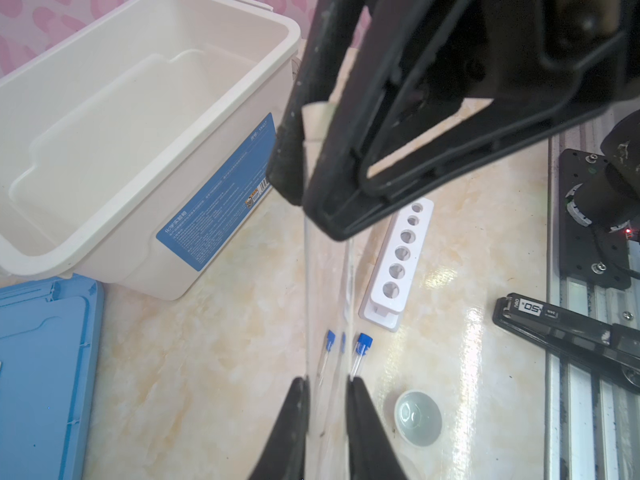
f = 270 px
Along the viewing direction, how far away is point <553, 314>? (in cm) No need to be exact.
~27 centimeters
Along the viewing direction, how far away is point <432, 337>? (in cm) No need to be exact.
~31 centimeters
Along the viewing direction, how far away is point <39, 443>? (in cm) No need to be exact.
~29 centimeters
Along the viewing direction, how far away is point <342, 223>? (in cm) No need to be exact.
~7 centimeters
